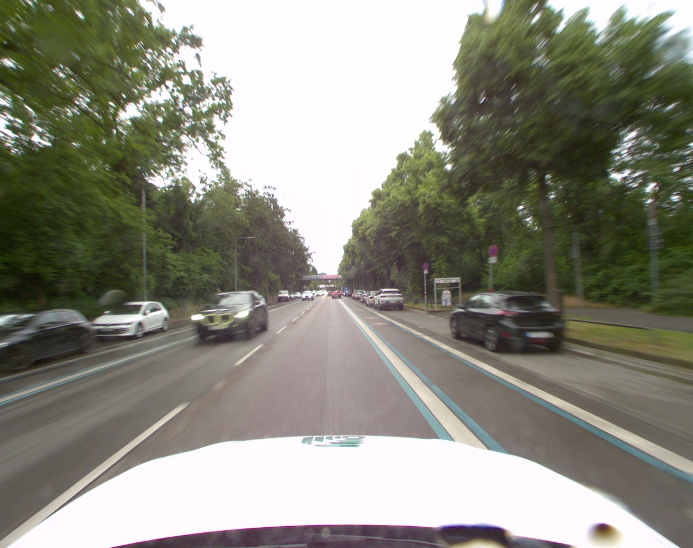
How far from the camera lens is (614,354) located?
27.0 feet

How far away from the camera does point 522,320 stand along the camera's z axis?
29.9 ft

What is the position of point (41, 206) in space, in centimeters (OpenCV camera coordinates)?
(-1186, -258, 1459)

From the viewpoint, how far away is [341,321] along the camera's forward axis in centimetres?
1928

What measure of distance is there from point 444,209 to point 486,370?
18.0 metres

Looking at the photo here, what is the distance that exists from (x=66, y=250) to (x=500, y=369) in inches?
687

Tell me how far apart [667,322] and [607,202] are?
10.1m

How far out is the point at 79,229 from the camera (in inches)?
694

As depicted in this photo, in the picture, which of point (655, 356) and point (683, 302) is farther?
point (683, 302)

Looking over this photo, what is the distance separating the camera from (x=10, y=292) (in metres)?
17.8

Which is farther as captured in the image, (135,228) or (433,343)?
(135,228)

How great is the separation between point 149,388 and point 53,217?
13.0m

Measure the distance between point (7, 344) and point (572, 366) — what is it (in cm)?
1217

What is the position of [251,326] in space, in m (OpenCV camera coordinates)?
(-3.28, 1.78, 13.09)

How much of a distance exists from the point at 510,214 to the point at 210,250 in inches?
1012

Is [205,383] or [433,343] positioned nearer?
[205,383]

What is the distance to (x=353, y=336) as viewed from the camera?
501 inches

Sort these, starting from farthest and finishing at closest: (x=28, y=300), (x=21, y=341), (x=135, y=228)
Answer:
1. (x=135, y=228)
2. (x=28, y=300)
3. (x=21, y=341)

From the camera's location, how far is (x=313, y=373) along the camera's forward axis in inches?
279

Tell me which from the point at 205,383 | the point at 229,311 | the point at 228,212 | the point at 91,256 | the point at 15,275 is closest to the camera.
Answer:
the point at 205,383

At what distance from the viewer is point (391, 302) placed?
28723mm

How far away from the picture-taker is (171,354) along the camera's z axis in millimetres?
10095

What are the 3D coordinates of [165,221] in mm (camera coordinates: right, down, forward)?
(-16395, -4640, 34338)
